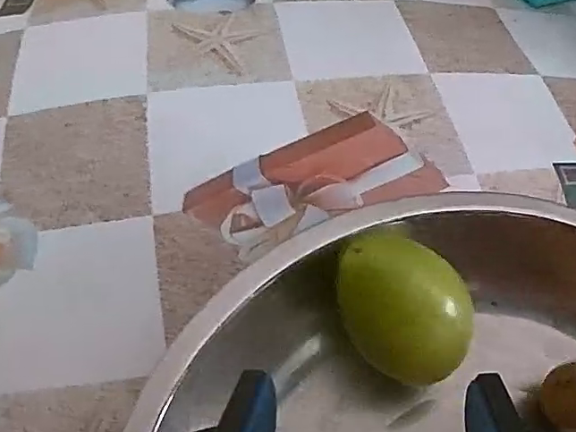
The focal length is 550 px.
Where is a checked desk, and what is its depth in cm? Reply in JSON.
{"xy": [356, 59], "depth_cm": 25.8}
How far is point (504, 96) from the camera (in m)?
0.27
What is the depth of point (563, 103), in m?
0.27
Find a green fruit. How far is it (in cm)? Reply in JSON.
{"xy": [405, 309], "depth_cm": 15.4}
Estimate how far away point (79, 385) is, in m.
0.16
